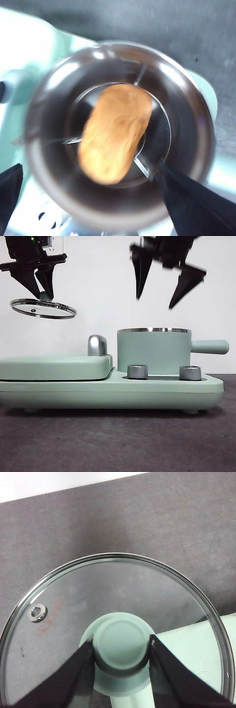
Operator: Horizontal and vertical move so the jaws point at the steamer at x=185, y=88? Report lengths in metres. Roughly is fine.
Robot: 0.07 m to the right, 0.03 m up.
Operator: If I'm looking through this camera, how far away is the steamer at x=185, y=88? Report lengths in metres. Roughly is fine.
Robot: 0.16 m.
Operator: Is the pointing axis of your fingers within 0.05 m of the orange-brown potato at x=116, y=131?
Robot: Yes.
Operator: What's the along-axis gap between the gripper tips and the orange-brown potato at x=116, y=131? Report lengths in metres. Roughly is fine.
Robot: 0.07 m.
